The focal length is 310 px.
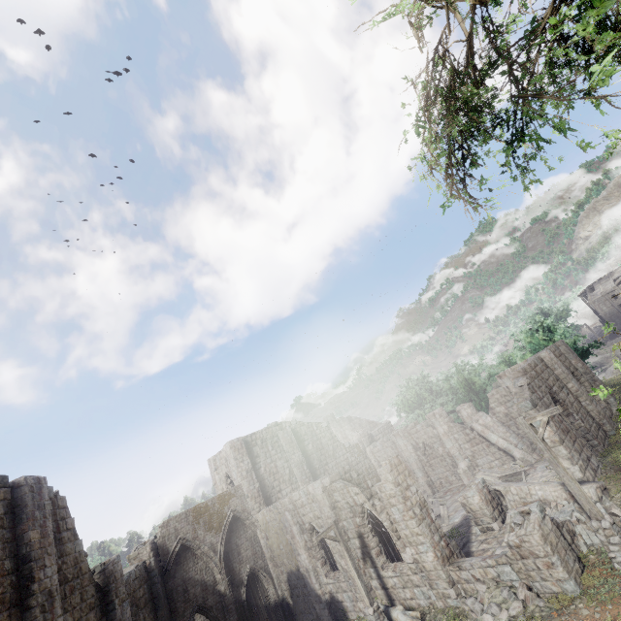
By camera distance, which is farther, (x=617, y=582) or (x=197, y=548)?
(x=197, y=548)

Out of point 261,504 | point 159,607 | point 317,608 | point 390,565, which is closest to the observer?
point 390,565

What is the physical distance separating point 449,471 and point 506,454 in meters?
5.63

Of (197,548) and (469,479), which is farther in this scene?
(469,479)

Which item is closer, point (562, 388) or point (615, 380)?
point (562, 388)

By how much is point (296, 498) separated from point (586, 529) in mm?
14866

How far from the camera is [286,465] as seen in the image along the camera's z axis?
93.4 feet

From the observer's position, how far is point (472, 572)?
1230cm

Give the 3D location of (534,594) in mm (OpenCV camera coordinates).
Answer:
(7473, 9483, 10375)

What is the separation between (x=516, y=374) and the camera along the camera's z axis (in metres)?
18.7

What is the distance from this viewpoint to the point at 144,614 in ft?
54.4

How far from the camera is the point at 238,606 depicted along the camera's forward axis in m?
20.6

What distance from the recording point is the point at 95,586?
14.1 m

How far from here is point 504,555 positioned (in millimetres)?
11375

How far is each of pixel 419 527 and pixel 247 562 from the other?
15536 millimetres

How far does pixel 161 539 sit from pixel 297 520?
29.1 ft

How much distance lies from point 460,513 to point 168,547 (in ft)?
63.4

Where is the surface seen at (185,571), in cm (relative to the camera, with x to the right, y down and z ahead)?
(-808, 1689, 2012)

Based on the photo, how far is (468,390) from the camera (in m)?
33.8

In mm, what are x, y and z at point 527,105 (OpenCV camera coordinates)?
(1462, -1384, 2094)

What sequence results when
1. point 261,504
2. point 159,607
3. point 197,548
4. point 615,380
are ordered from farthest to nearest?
point 615,380 → point 261,504 → point 197,548 → point 159,607

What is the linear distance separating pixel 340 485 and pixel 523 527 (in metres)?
8.95

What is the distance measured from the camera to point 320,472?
97.7 feet
